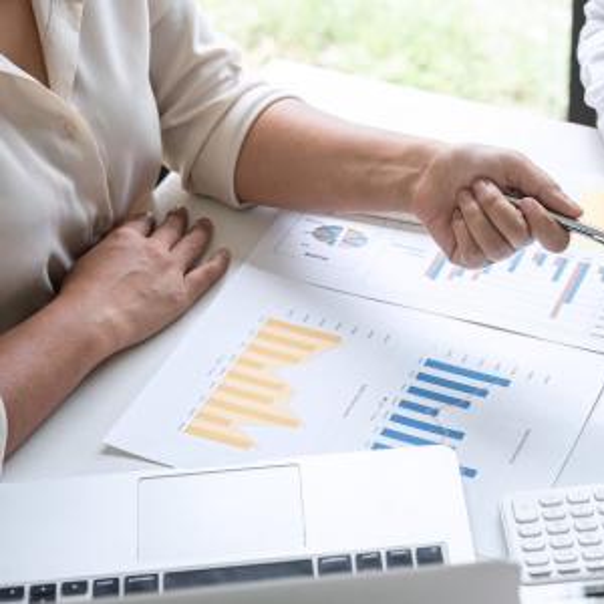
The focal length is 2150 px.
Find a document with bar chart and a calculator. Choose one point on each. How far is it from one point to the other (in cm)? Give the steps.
Document with bar chart: pixel (361, 385), depth: about 134.6 cm
Calculator: pixel (586, 534), depth: about 123.6 cm
Gap in the image plane: about 15.9 cm
Depth gap = 134.6 - 123.6 = 11.0 cm
Straight-line distance = sqrt(gap in the image plane^2 + depth gap^2) = sqrt(15.9^2 + 11.0^2) = 19.3 cm
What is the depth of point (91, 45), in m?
1.418
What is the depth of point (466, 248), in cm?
141.0
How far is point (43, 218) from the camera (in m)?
1.383
